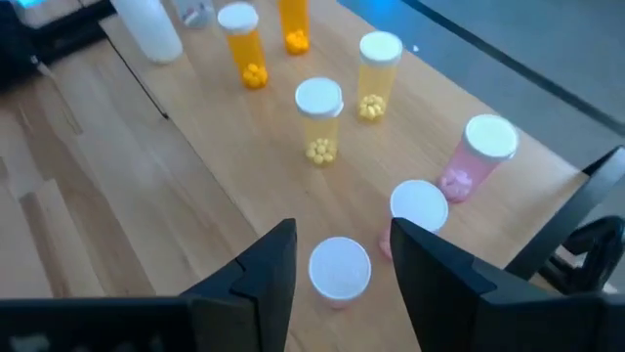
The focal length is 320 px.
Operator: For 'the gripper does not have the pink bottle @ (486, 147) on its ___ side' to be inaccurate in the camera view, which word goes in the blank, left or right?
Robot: right
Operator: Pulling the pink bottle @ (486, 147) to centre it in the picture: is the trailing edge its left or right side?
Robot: right
